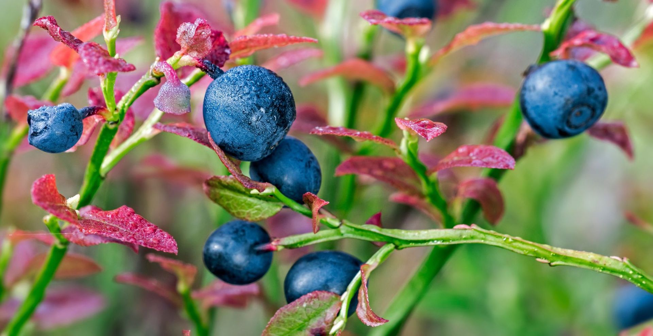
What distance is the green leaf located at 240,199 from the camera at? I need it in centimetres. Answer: 8.1 centimetres
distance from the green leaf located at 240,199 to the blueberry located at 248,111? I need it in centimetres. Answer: 1.0 centimetres
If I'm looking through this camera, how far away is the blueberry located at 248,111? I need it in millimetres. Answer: 75 millimetres
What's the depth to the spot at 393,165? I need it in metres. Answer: 0.090 metres
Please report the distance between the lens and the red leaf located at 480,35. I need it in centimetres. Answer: 9.3 centimetres
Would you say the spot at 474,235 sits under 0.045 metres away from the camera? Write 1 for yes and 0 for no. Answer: 0
